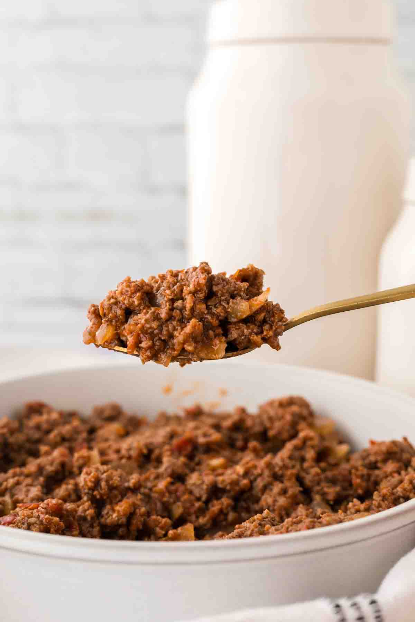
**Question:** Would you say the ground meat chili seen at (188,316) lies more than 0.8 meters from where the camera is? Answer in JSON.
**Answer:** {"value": false}

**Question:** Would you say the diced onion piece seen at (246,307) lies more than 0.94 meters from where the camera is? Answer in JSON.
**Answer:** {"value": false}

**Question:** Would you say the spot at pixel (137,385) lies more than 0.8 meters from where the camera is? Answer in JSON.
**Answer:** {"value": false}

